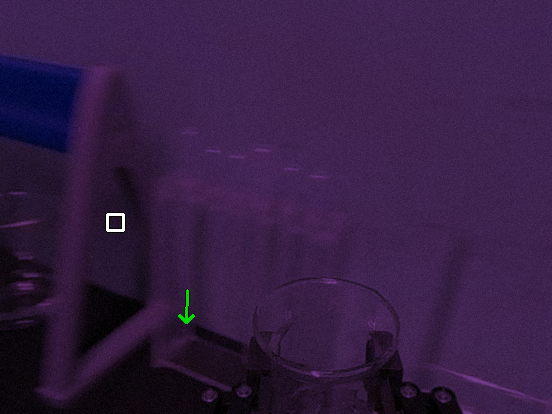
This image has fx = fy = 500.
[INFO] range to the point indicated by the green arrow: 50.0 cm
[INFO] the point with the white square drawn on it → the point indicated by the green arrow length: 14.2 cm
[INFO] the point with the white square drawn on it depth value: 55.6 cm
